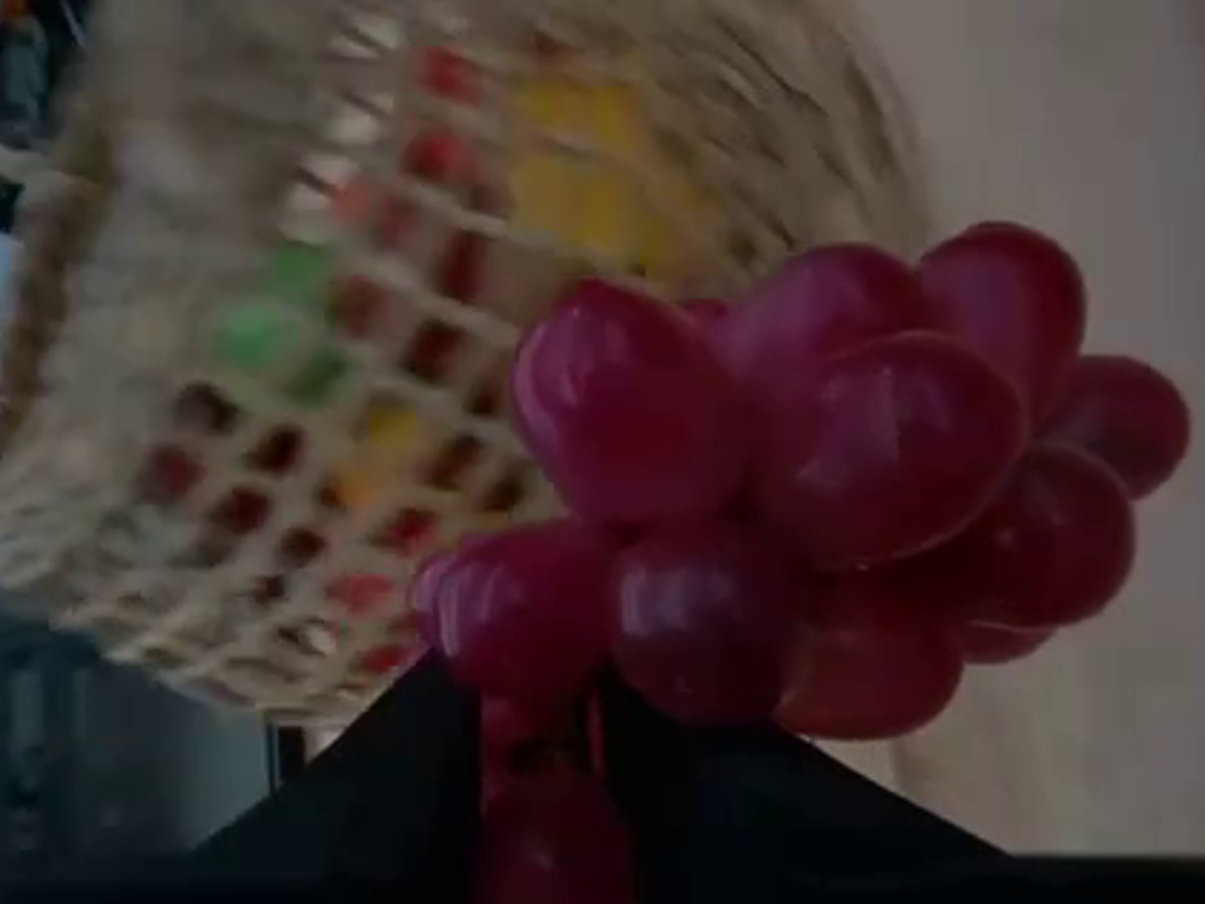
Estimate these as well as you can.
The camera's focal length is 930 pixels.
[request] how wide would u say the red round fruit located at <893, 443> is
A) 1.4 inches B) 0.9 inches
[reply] B
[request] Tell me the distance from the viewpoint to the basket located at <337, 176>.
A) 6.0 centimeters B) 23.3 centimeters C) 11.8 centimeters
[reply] B
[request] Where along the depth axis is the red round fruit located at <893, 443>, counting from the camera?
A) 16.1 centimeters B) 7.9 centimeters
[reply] B
